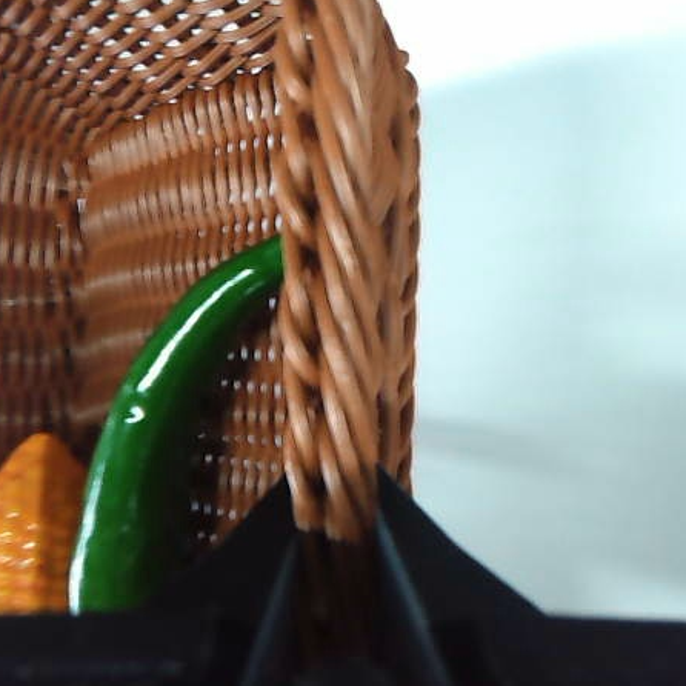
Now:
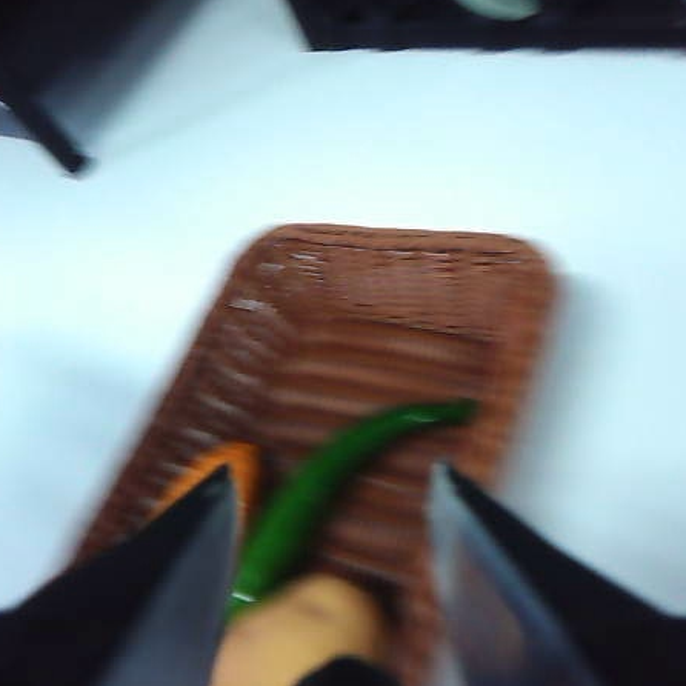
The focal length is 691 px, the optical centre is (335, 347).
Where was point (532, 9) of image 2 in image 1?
out of view
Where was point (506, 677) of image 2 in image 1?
on the gripper
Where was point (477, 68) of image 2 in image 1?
out of view
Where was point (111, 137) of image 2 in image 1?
hidden
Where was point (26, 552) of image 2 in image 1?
hidden
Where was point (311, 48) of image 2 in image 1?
out of view
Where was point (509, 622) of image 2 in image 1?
on the gripper
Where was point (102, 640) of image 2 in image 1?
on the gripper
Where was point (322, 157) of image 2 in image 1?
hidden
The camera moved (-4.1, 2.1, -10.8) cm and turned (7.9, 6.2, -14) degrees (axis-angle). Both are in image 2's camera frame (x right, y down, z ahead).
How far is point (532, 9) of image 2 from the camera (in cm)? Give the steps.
In image 1: out of view, so can't triangulate
Depth ~ 48.7 cm
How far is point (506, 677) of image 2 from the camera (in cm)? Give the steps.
In image 1: it moves with the camera, so can't triangulate
Depth ~ 9.1 cm
